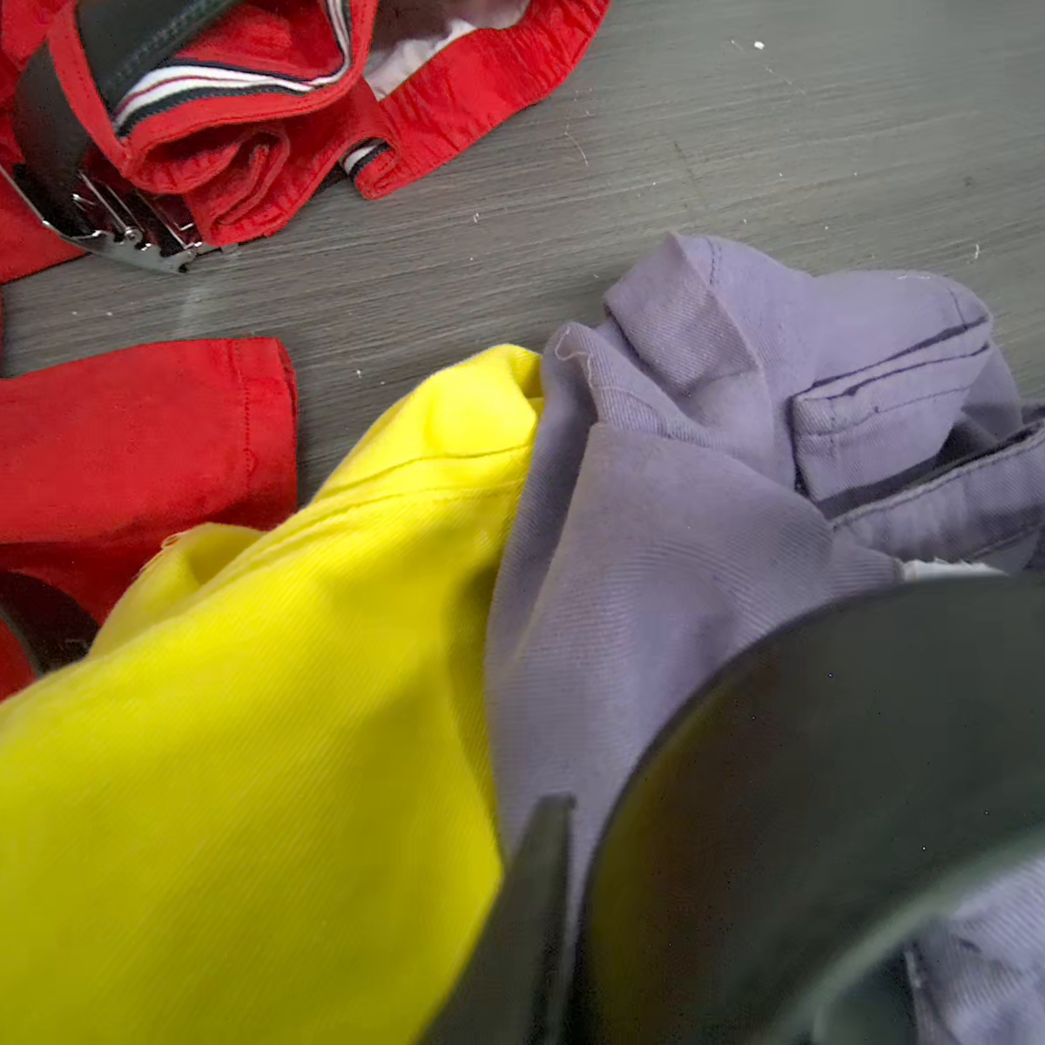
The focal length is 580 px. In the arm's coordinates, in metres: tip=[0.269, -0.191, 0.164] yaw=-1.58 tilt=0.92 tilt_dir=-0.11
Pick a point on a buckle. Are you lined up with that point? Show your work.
Buckle: at (135, 226)
Going straight down, the gripper lands at: (550, 813)
Offset right in the picture ≈ -0.192 m
Offset up in the picture ≈ 0.214 m
Picture right, in the arm's axes = (cos(yaw), sin(yaw)) = (cos(-1.58), sin(-1.58)) = (-0.009, -1.000)
Picture up, in the arm's axes = (-sin(yaw), cos(yaw)) = (1.000, -0.009)
Move = offset right × picture right + offset up × picture up = -0.192 × (-0.009, -1.000) + 0.214 × (1.000, -0.009) = (0.216, 0.190) m
Target = tip + move = (0.269, -0.191) + (0.216, 0.190) = (0.485, -0.001) m
Length of the move = √(0.216² + 0.190²) = 0.288 m
Lined up (within 0.02 m)? 0.288 ≥ 0.02, so no
